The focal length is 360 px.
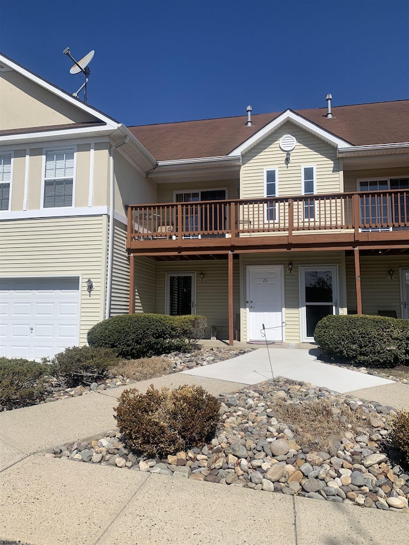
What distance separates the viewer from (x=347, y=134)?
12.0 m

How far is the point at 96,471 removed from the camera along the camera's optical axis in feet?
10.2

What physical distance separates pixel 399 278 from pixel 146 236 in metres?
8.03

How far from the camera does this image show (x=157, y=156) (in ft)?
41.1

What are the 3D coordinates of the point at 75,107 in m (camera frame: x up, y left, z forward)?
(4.75, 3.73, 10.29)

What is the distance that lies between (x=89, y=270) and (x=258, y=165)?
20.4ft

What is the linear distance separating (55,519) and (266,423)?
2408 mm

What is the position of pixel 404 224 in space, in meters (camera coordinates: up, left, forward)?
(1.25, -5.21, 9.28)

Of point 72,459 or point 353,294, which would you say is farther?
point 353,294

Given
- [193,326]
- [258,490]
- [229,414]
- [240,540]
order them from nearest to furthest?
[240,540], [258,490], [229,414], [193,326]

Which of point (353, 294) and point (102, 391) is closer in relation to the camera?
point (102, 391)

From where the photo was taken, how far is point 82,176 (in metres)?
9.87

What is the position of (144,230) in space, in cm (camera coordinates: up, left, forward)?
(135, 191, 1143)

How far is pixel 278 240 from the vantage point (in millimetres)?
9898

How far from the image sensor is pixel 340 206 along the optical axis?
10.2 metres

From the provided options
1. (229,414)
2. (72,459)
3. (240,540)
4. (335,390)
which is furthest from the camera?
(335,390)

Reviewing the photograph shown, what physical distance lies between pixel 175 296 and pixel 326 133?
723cm

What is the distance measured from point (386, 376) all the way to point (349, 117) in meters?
11.1

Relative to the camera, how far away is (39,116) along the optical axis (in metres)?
10.6

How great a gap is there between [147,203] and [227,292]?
13.6 feet

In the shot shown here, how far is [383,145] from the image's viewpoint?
10.5 metres

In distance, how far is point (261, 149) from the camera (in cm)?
1152

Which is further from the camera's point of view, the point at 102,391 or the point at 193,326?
the point at 193,326
